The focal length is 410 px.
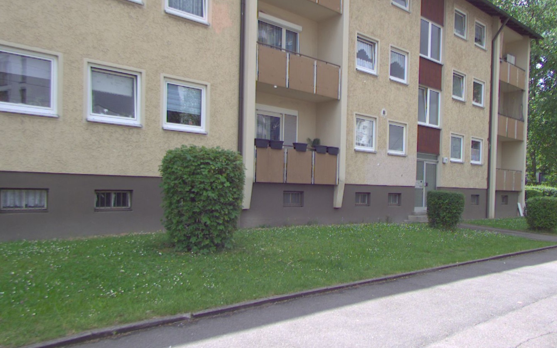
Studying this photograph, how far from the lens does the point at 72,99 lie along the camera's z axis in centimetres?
903

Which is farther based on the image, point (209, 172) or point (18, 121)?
point (18, 121)

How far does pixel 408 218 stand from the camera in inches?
638

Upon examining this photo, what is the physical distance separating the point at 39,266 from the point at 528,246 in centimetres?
1076

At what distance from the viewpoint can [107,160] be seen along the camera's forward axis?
945 centimetres

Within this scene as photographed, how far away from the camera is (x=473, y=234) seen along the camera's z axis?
472 inches

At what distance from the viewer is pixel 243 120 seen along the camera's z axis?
1162 cm

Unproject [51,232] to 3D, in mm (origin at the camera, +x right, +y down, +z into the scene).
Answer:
(-4765, 1187, 8717)

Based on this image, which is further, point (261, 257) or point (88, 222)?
point (88, 222)

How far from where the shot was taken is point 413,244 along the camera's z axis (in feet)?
31.3

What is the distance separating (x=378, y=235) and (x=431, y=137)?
882 centimetres

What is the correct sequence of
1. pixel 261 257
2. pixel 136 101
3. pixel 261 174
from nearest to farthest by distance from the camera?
pixel 261 257
pixel 136 101
pixel 261 174

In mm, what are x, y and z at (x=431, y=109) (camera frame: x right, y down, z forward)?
(6953, -2811, 18827)

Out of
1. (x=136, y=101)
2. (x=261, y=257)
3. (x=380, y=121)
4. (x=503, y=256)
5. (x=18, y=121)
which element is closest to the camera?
(x=261, y=257)

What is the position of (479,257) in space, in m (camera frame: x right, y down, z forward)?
(4.16, 1.66, 8.39)

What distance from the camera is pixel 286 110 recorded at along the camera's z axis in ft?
45.7

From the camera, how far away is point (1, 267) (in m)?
5.61

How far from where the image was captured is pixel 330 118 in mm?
14243

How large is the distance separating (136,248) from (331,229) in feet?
17.5

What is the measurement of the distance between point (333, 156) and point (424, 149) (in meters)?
5.66

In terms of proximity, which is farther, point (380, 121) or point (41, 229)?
point (380, 121)

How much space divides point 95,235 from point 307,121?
26.9ft

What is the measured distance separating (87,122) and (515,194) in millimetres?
22003
